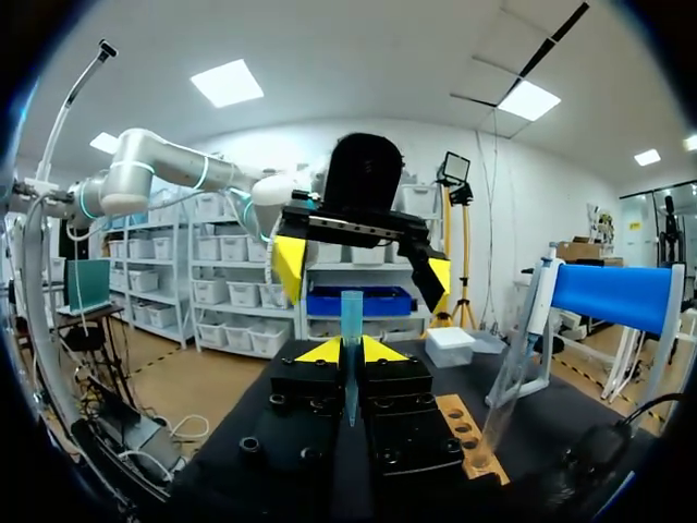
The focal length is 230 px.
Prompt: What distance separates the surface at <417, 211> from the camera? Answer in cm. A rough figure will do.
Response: About 185 cm

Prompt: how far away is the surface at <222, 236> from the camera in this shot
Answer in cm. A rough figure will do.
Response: About 188 cm

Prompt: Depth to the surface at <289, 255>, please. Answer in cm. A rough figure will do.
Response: About 13 cm

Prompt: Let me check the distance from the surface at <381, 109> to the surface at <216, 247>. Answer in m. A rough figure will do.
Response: About 2.27 m

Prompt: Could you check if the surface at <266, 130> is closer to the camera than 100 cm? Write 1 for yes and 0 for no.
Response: 0

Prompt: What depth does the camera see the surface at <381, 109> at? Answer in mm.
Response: About 2185 mm

